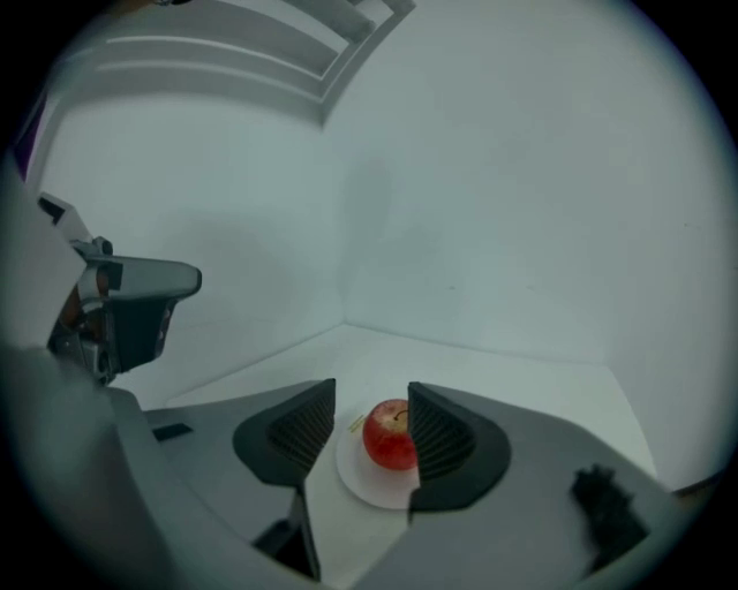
Less than 5.5 inches from the camera: is that where point (489, 331) is? Answer yes or no.
no

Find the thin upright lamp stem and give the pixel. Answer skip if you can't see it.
skip

What's the depth to point (465, 250) in inches? No need to be exact. Number only.
14

Where in the image can you see the apple? Answer skip if you can't see it.
(390, 436)

